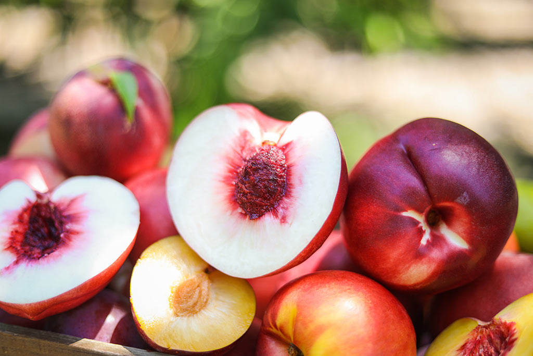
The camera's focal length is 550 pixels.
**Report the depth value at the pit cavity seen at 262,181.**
Roughly 21.7 cm

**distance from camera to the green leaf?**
Roughly 27.1 cm

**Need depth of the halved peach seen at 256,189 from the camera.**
Roughly 21.8 cm

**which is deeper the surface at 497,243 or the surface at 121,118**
The surface at 121,118

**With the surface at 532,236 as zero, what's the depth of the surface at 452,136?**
Roughly -6.0 cm

